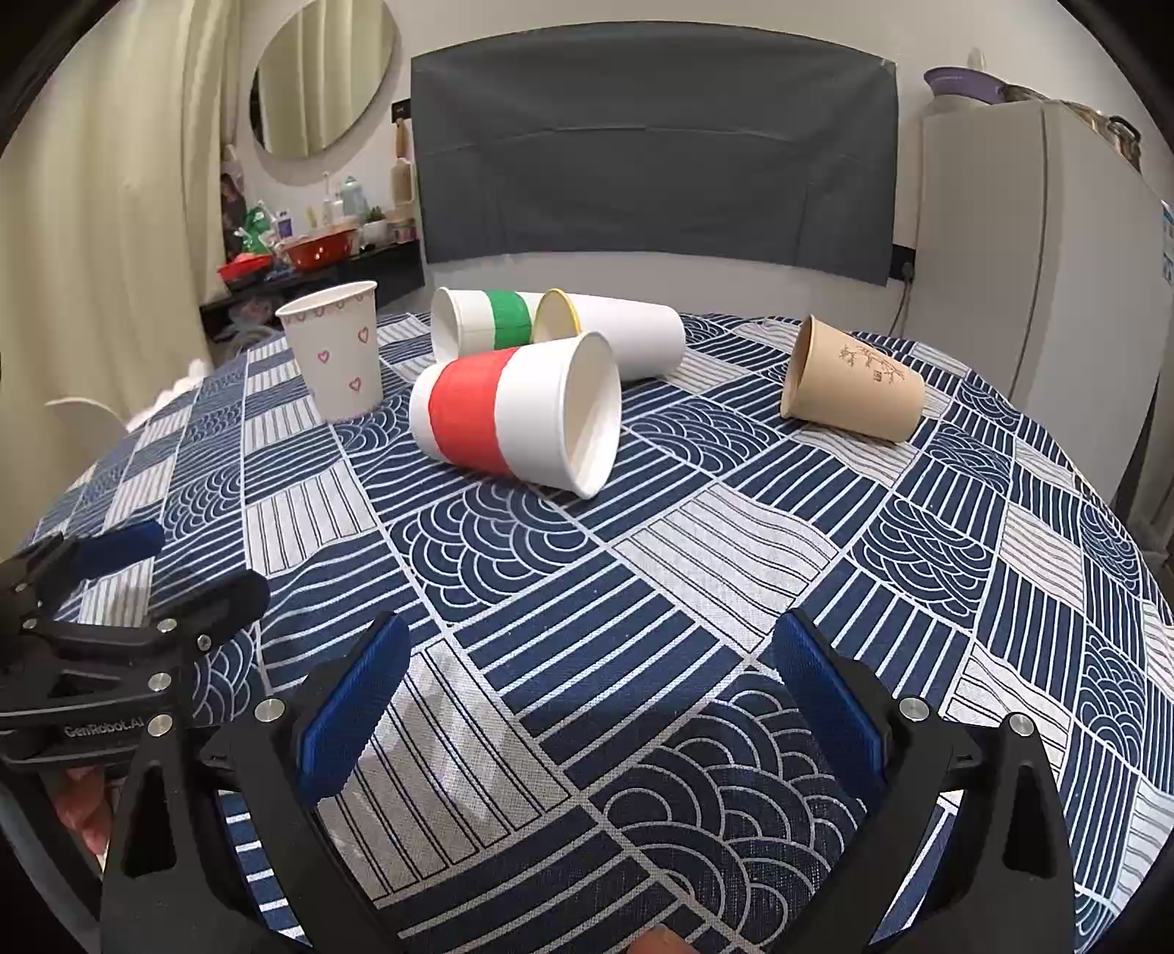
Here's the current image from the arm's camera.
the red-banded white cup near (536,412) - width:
5.9 cm.
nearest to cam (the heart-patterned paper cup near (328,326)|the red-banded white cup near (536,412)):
The red-banded white cup.
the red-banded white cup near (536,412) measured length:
10.4 cm.
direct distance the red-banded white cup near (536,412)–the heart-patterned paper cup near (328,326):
17.5 cm.
